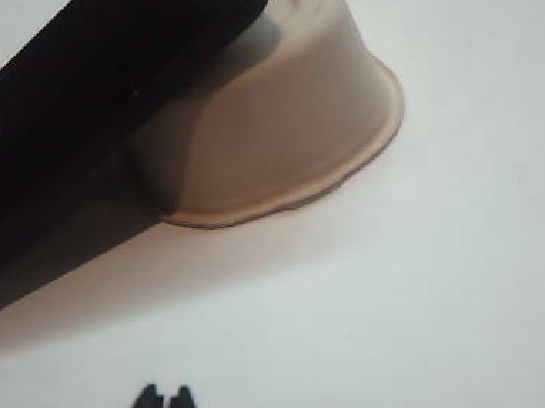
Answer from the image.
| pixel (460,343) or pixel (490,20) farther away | pixel (490,20) |
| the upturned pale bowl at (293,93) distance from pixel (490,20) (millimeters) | 112 |
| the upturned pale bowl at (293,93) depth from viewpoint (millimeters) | 212 |
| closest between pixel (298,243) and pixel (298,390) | pixel (298,390) |
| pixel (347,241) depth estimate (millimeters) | 216 |
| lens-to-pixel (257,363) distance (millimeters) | 195 |
